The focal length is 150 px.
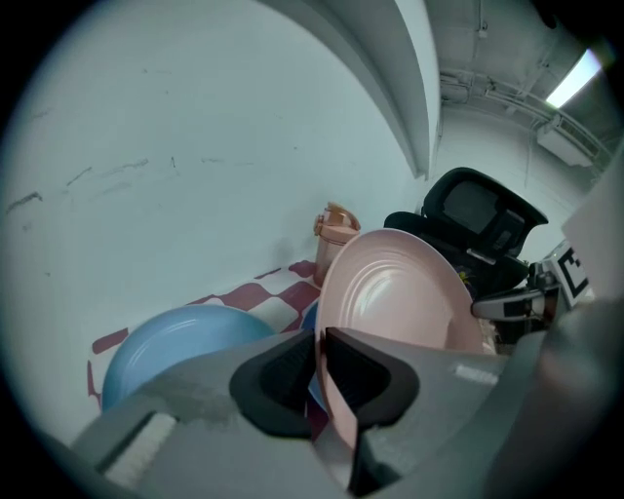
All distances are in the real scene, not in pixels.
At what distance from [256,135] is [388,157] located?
750 mm

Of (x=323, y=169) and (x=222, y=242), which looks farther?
(x=323, y=169)

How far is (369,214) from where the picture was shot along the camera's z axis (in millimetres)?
734

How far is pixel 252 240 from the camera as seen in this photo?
0.28 meters

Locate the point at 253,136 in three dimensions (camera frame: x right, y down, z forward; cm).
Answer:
(-10.1, -19.3, 19.9)

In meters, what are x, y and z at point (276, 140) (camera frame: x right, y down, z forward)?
(-0.071, -0.207, 0.230)

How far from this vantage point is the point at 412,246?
166 millimetres

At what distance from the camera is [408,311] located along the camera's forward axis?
14.8 centimetres

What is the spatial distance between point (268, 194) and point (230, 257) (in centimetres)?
14.3

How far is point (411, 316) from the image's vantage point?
0.15 m

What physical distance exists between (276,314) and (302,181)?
0.943 feet

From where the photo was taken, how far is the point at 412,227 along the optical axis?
1.121 feet

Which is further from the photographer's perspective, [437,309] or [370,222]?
[370,222]

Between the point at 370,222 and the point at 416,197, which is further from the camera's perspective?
the point at 416,197

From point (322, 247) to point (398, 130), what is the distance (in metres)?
0.92

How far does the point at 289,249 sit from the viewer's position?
37.5 cm

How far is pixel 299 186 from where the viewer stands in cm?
32.1

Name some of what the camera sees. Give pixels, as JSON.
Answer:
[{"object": "blue plate", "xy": [308, 317]}]
